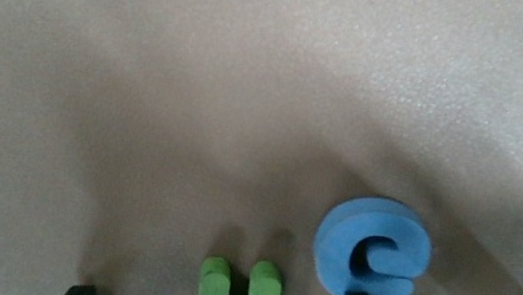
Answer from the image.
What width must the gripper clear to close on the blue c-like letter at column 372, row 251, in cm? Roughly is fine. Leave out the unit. 3
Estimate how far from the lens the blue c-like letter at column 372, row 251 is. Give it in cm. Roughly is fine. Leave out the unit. 14
